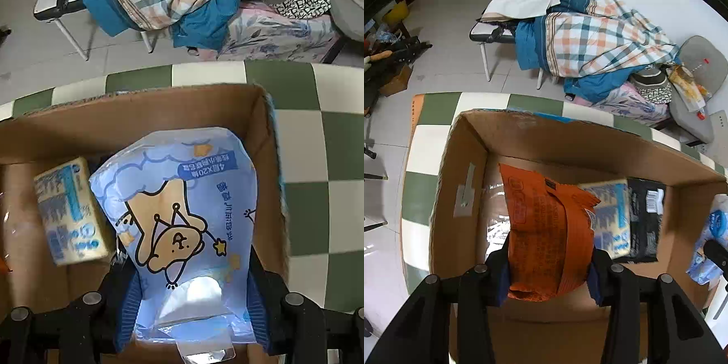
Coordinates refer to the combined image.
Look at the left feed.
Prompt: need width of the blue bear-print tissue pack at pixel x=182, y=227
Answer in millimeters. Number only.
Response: 52

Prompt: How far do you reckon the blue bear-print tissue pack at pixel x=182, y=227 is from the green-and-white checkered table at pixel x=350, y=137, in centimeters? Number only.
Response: 22.7

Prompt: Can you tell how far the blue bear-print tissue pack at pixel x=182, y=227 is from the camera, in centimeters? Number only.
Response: 9.4

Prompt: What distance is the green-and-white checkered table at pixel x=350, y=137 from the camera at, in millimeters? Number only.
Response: 227

